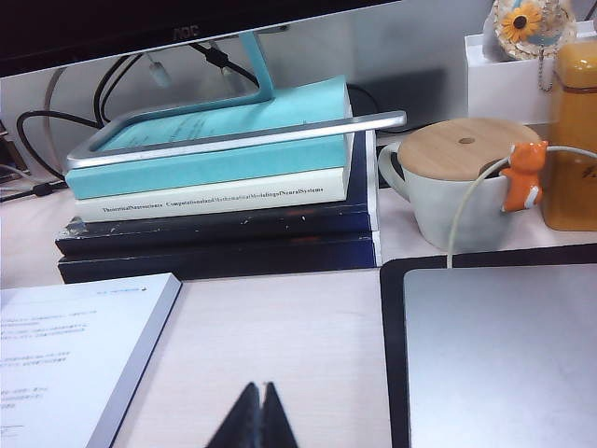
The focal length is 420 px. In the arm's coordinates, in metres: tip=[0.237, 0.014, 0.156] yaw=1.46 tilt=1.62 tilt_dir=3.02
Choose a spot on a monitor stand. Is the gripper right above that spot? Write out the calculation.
Monitor stand: pixel (234, 131)
Where the gripper would land: below the picture
Error right in the picture: about -0.067 m
Error up in the picture: about 0.324 m
Picture right, in the arm's axes = (cos(yaw), sin(yaw)) = (cos(1.46), sin(1.46)) = (0.111, 0.994)
Picture up, in the arm's axes = (-sin(yaw), cos(yaw)) = (-0.994, 0.111)
Move = error right * picture right + error up * picture up = -0.067 * (0.111, 0.994) + 0.324 * (-0.994, 0.111) = (-0.329, -0.031) m
Goal = tip + move = (0.237, 0.014) + (-0.329, -0.031) = (-0.092, -0.017) m
Distance to move = sqrt((-0.329)^2 + (-0.031)^2) = 0.330 m
Lined up (within 0.02 m)? 0.330 >= 0.02, so no
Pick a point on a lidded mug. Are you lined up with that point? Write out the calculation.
Lidded mug: pixel (457, 187)
Where the gripper would land: below the picture
Error right in the picture: about 0.103 m
Error up in the picture: about 0.212 m
Picture right, in the arm's axes = (cos(yaw), sin(yaw)) = (cos(1.46), sin(1.46)) = (0.111, 0.994)
Picture up, in the arm's axes = (-sin(yaw), cos(yaw)) = (-0.994, 0.111)
Move = error right * picture right + error up * picture up = 0.103 * (0.111, 0.994) + 0.212 * (-0.994, 0.111) = (-0.199, 0.126) m
Goal = tip + move = (0.237, 0.014) + (-0.199, 0.126) = (0.038, 0.140) m
Distance to move = sqrt((-0.199)^2 + 0.126^2) = 0.236 m
Lined up (within 0.02 m)? 0.236 >= 0.02, so no
